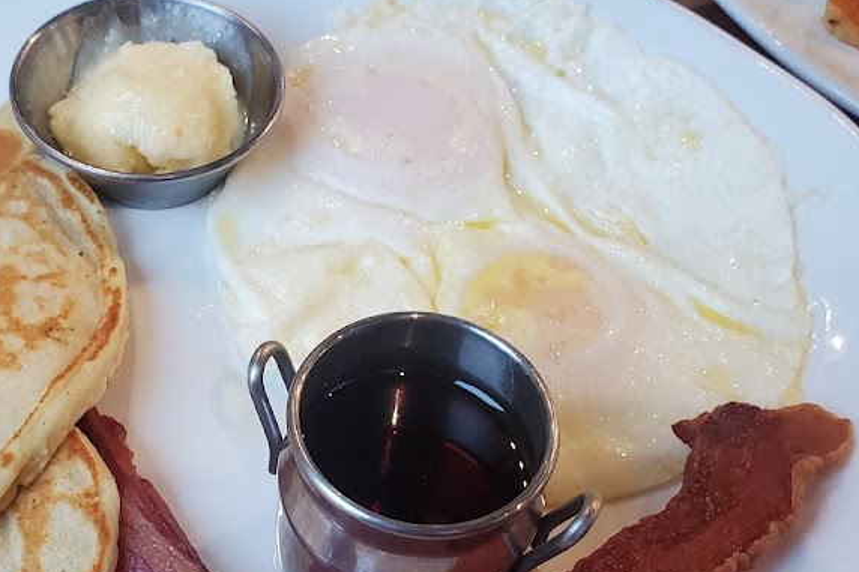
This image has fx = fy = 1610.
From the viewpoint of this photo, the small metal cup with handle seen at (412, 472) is 31 centimetres away.
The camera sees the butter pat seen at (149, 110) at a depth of 35 centimetres.
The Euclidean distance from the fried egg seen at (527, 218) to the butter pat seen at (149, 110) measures 9 centimetres.
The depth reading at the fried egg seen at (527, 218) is 37 centimetres.
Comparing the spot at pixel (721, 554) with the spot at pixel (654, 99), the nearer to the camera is the spot at pixel (721, 554).
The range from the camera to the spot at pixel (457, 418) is 32 centimetres.
